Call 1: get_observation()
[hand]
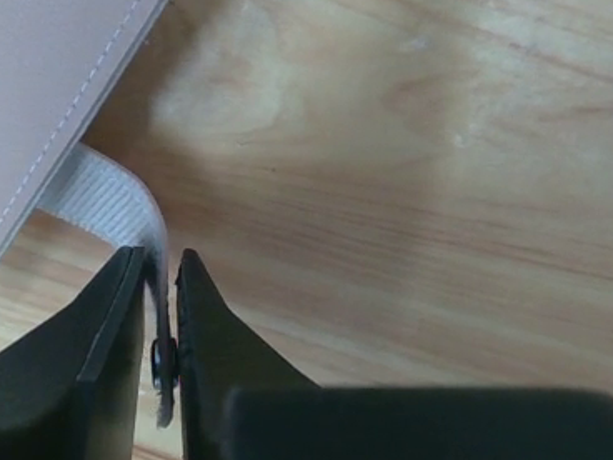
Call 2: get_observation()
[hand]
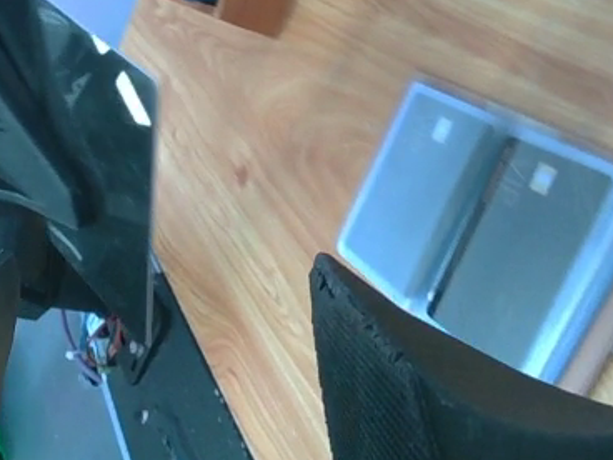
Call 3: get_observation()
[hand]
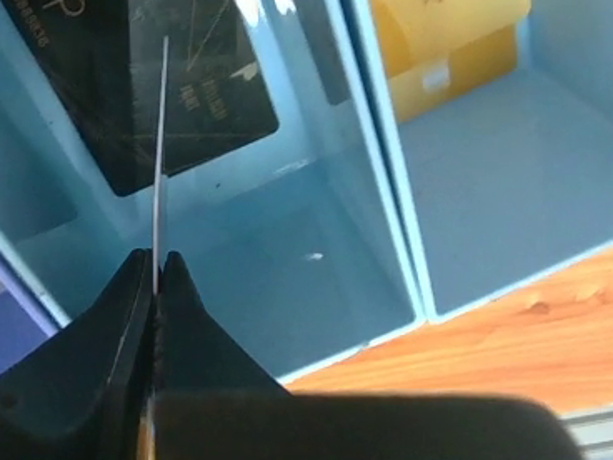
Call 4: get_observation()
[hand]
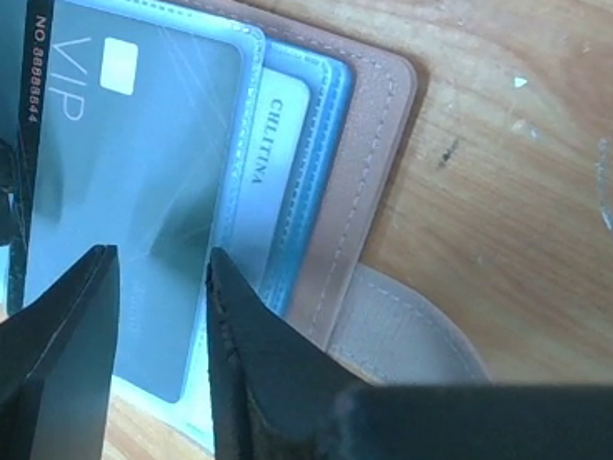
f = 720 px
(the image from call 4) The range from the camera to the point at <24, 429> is 6.6 centimeters.
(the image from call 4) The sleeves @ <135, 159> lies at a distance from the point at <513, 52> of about 7.8 centimeters.
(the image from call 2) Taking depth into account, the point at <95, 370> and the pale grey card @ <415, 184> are 40.1 centimeters apart.
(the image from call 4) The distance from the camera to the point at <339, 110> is 13.4 centimeters.
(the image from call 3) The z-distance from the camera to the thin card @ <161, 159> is 20.6 centimeters.
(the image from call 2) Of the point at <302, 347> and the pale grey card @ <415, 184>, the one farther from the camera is the point at <302, 347>.
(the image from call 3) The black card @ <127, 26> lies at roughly 17.8 centimeters from the camera.
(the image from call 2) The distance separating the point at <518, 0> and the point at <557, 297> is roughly 13.7 centimeters.
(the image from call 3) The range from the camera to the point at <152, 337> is 9.6 centimeters.
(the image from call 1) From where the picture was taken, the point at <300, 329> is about 16.4 centimeters away.
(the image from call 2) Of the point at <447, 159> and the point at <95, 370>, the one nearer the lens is the point at <447, 159>.
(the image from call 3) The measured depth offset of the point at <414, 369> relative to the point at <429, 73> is 11.5 centimeters.
